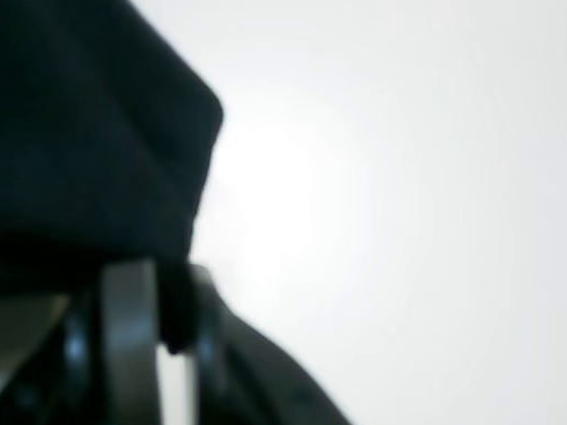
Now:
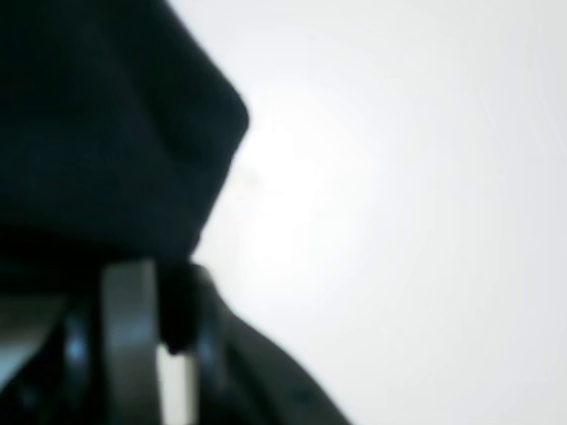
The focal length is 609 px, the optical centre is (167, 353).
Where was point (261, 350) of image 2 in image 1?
on the gripper
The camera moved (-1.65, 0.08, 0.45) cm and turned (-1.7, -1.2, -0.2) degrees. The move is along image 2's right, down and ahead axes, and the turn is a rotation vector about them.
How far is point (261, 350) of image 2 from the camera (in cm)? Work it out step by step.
In image 1: it moves with the camera, so can't triangulate
Depth by eye ≈ 9.1 cm
